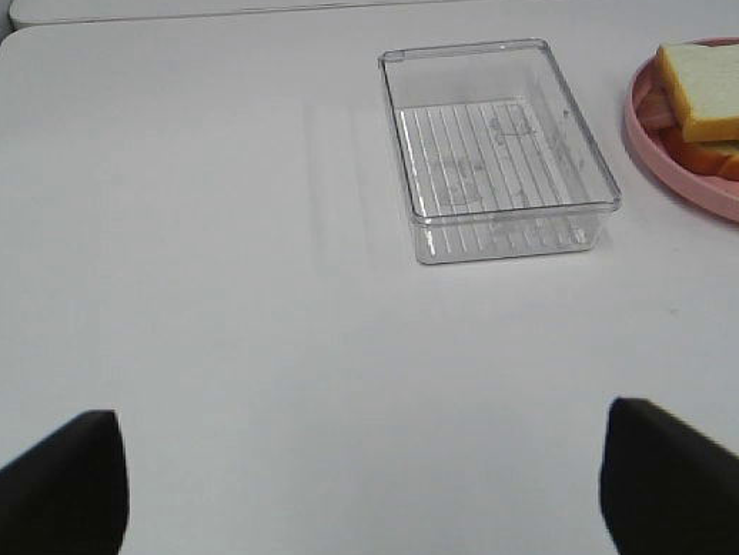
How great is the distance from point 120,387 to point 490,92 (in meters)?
0.371

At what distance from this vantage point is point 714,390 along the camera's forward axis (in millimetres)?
411

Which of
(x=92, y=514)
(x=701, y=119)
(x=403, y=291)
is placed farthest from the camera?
(x=701, y=119)

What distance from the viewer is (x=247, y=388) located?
1.349 ft

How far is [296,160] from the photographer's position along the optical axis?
542 mm

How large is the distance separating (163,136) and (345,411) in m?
0.290

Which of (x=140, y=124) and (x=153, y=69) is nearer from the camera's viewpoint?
(x=140, y=124)

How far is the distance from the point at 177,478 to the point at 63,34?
47.5cm

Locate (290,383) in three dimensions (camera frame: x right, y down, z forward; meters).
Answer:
(-0.047, 0.062, 0.414)

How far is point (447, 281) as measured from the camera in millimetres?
464

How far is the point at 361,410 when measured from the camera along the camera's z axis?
1.320ft

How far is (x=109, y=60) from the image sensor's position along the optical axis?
63.0cm

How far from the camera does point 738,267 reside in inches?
18.56

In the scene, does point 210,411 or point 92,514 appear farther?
point 210,411

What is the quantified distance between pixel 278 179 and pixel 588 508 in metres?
0.310

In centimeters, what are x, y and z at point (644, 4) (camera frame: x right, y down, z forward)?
(26.5, -26.3, 68.6)

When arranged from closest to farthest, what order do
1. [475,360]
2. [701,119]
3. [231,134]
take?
[475,360] → [701,119] → [231,134]

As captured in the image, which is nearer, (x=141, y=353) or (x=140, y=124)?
(x=141, y=353)

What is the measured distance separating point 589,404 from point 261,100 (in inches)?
14.22

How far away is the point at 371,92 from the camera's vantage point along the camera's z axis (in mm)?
600

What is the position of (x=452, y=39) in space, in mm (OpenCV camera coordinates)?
(77, -220, 651)

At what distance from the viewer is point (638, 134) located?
1.724 feet

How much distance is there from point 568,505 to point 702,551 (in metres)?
0.293
